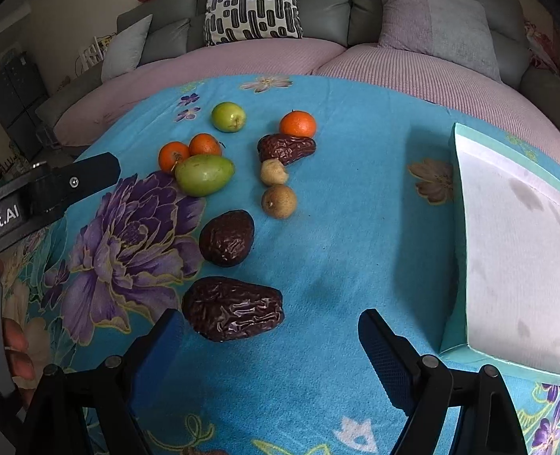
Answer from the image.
Along the camera's viewing axis, the spot at pixel <175, 155> is 218mm out.
The estimated depth of the spot at pixel <296, 175> from the camera is 207mm.
Seen from the camera, the spot at pixel <291, 141> lies at a depth of 210mm.
Relative to the camera, the spot at pixel <76, 225> sits at a depth of 210mm.
Between the spot at pixel <410, 72> and the spot at pixel <211, 419>, the one closer to the camera is the spot at pixel <211, 419>.
